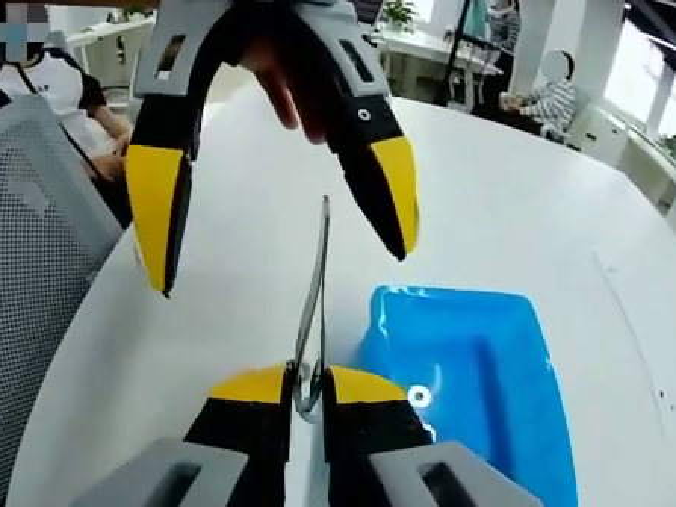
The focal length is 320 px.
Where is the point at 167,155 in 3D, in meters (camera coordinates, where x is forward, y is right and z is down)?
(0.093, -0.058, -0.033)

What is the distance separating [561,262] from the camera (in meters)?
0.328

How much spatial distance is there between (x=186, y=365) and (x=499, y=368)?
8.74 inches

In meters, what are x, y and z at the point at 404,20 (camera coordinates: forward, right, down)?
(2.325, 0.666, -2.115)

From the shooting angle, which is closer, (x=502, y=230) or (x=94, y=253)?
(x=94, y=253)

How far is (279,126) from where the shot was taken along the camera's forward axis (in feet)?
1.467

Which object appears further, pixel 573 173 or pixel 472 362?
pixel 573 173

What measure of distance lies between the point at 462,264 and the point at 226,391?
26.5 cm

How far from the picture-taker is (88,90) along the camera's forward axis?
61.6cm

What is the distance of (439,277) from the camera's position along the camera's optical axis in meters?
0.280

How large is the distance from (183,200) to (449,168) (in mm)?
417

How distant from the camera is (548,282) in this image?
0.298 metres

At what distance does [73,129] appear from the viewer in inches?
21.84

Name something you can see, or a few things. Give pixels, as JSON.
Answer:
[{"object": "thin tweezers", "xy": [313, 285]}]

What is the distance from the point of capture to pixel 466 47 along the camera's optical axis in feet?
5.376

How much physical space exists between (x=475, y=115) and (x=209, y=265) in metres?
2.190

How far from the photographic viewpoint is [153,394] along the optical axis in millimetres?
164

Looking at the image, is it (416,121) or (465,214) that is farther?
(416,121)
